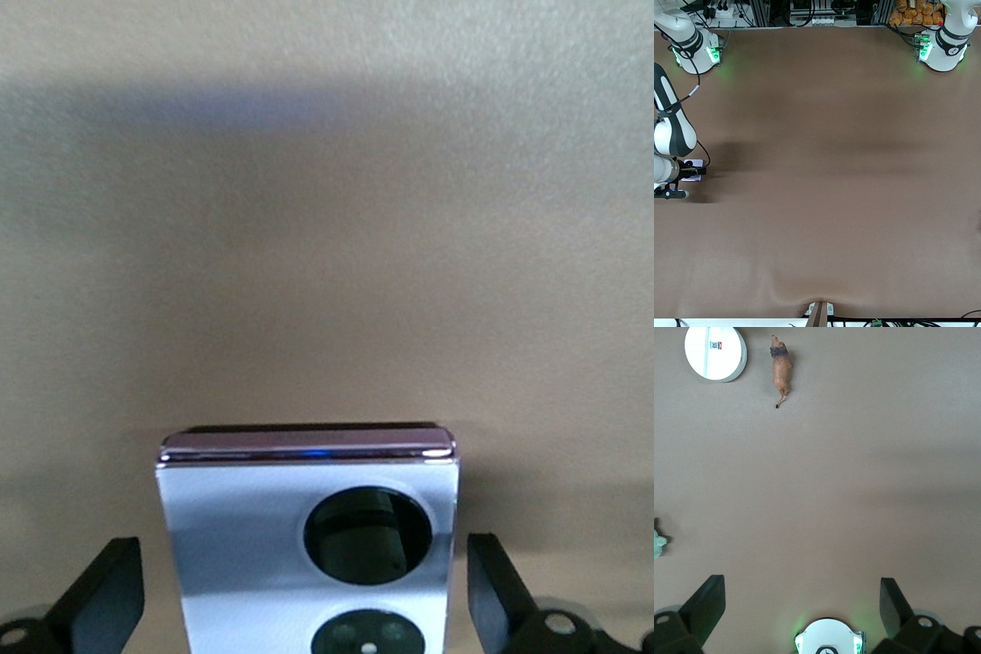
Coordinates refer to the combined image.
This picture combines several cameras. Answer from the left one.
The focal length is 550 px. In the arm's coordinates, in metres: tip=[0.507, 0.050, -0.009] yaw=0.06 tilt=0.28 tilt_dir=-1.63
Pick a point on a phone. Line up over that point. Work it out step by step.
Phone: pixel (237, 543)
Where the gripper would land: (305, 546)
Error right in the image ≈ -0.014 m
Error up in the image ≈ 0.021 m
Image right, in the arm's axes = (cos(yaw), sin(yaw)) = (cos(0.06), sin(0.06)) = (0.998, 0.060)
Image up, in the arm's axes = (-sin(yaw), cos(yaw)) = (-0.060, 0.998)
Move = error right × image right + error up × image up = -0.014 × (0.998, 0.060) + 0.021 × (-0.060, 0.998) = (-0.015, 0.020) m
New position = tip + move = (0.507, 0.050) + (-0.015, 0.020) = (0.492, 0.070) m
Length of the move = √((-0.015)² + 0.020²) = 0.025 m
Already lined up (within 0.02 m)? 0.025 ≥ 0.02, so no
